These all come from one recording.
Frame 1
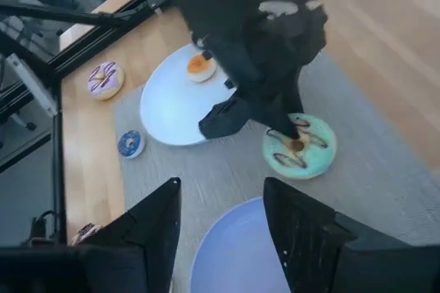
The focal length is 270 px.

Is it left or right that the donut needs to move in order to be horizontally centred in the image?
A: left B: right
B
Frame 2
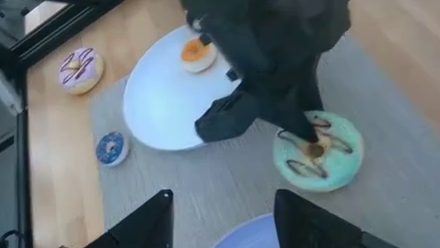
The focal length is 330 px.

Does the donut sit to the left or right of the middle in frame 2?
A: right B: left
B
